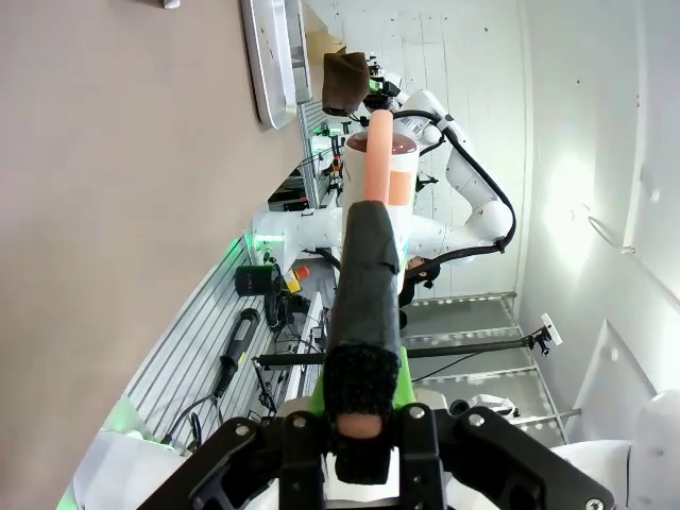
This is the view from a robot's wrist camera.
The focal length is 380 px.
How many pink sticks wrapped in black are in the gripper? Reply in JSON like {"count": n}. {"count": 1}
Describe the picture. A robot's gripper holds a pink stick-like object with a black wrapping beside a brown table, with a white robot arm, metal trays and cables in a white-walled workspace.
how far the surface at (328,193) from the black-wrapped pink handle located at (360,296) Roughly 2.58 m.
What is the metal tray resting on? The metal tray is on the brown tabletop, near its edge.
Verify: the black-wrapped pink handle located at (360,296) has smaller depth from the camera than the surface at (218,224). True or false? True.
